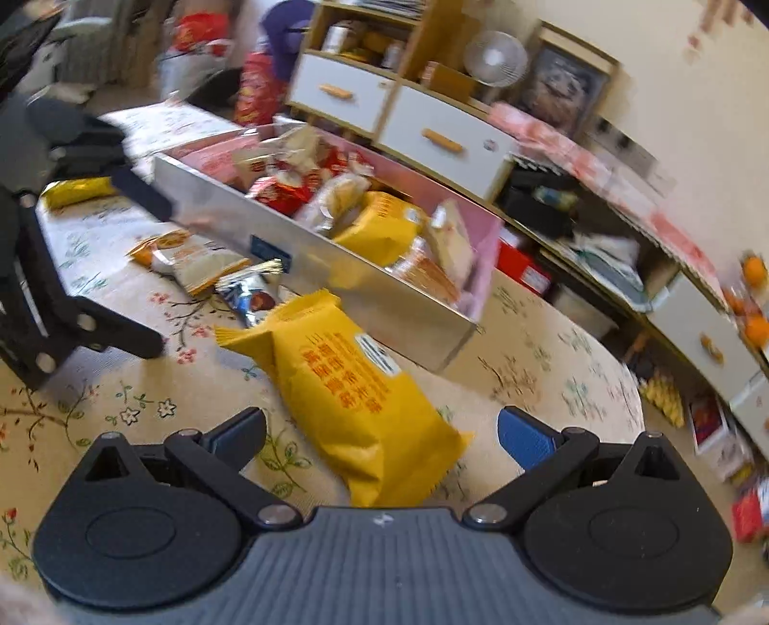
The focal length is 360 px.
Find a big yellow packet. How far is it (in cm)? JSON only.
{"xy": [345, 385], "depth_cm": 13.5}
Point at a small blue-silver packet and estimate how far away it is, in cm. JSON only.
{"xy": [250, 293], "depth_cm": 18.0}
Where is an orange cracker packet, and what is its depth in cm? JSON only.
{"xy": [192, 254], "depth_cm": 18.7}
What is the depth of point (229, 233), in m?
0.212
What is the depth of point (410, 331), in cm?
20.3
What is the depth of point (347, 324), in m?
0.158
